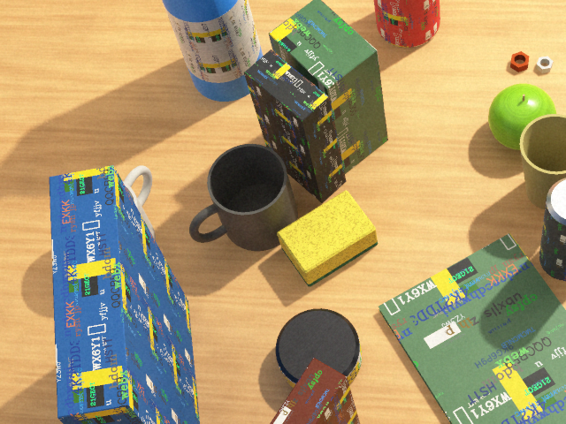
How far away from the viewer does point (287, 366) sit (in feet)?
3.81

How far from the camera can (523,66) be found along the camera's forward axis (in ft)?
4.31

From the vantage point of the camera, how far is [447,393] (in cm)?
115.3

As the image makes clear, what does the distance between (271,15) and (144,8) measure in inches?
6.28

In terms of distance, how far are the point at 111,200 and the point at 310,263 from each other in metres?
0.30

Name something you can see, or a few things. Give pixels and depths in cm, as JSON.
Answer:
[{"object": "box", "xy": [297, 124], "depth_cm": 114.6}, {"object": "mug", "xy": [248, 191], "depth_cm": 129.5}]

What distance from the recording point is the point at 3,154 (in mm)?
1369

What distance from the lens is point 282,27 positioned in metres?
1.18

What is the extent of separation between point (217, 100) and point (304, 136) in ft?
0.76

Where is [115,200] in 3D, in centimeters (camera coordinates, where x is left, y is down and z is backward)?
(13.9, -0.9, -97.0)

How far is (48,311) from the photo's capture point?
1267mm

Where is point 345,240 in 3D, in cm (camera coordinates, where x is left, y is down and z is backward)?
(-6.5, 3.0, -121.2)

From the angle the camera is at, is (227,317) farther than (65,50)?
No

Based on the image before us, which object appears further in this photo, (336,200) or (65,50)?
(65,50)

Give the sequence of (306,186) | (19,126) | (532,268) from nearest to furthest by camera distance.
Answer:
1. (532,268)
2. (306,186)
3. (19,126)

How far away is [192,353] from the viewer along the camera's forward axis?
3.984ft

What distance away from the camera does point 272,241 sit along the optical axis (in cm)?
125.0

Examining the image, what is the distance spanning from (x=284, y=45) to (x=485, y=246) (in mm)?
296
